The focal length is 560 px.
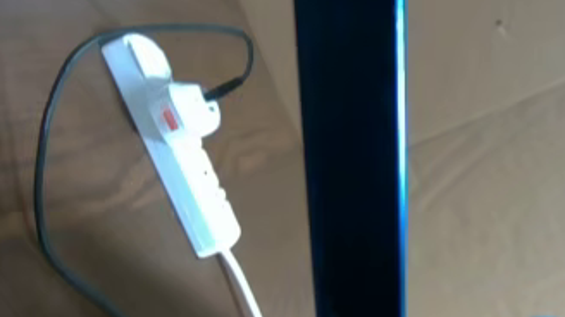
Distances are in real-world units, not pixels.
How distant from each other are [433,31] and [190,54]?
39.0cm

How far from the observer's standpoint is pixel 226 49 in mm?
817

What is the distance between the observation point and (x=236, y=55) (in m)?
0.84

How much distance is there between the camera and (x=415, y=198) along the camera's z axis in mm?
907

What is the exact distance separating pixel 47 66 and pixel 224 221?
197 millimetres

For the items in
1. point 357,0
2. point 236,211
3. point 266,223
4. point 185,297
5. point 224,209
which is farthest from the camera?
point 266,223

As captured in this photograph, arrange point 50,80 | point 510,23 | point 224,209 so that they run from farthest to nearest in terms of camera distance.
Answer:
1. point 510,23
2. point 224,209
3. point 50,80

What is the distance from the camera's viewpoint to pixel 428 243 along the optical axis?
907mm

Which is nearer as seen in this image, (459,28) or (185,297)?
(185,297)

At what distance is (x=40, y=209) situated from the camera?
38.3 centimetres

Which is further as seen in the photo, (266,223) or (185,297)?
(266,223)

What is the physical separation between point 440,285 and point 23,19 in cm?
71.3

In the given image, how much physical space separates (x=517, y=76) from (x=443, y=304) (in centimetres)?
39.5

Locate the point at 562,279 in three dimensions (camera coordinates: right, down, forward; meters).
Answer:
(0.453, 0.196, 0.835)

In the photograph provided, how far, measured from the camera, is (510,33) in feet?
2.71

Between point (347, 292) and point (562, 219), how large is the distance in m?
0.89

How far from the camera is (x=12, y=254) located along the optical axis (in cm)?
35.5

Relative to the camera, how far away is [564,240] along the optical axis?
82.8 cm

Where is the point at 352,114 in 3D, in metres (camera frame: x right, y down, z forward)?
(0.007, -0.004, 0.053)

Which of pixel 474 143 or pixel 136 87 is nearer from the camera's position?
pixel 136 87

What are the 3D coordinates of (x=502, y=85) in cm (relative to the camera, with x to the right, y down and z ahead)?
(34.4, -11.6, 83.9)

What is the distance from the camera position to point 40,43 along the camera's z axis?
0.46 m

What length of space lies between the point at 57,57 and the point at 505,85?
0.64 m
